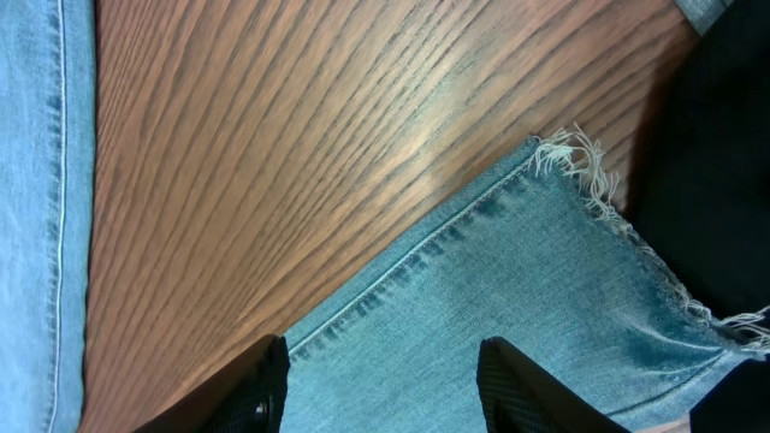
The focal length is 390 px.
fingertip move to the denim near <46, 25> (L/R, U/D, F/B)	18.8 cm to the left, 7.7 cm up, 16.7 cm forward
